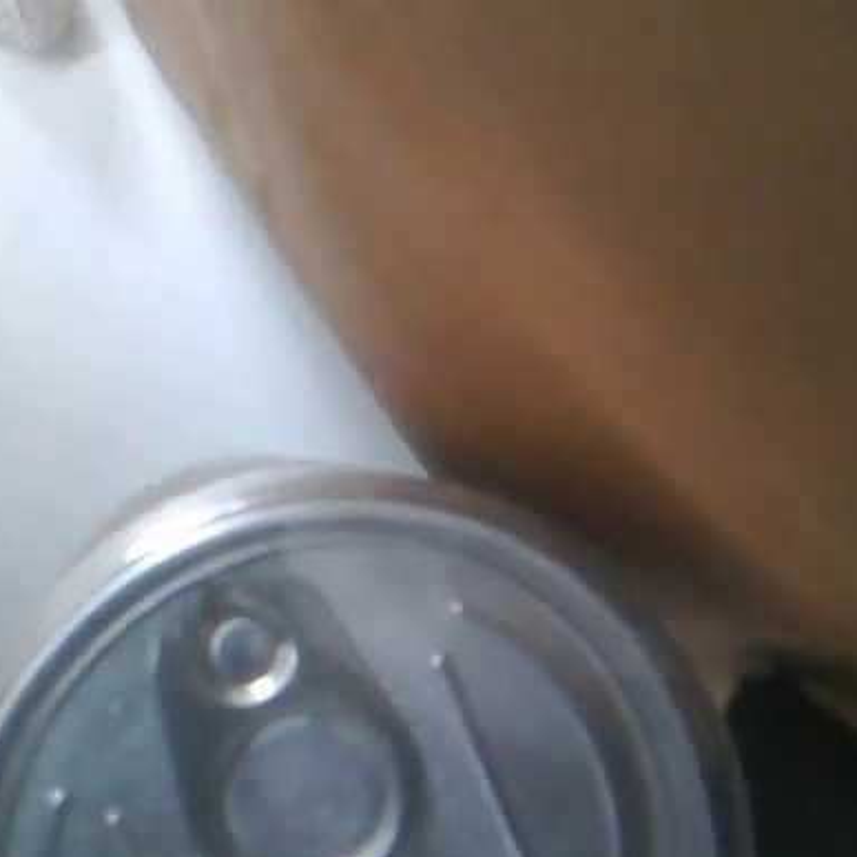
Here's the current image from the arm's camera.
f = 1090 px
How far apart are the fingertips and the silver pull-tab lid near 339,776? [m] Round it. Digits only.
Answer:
0.03
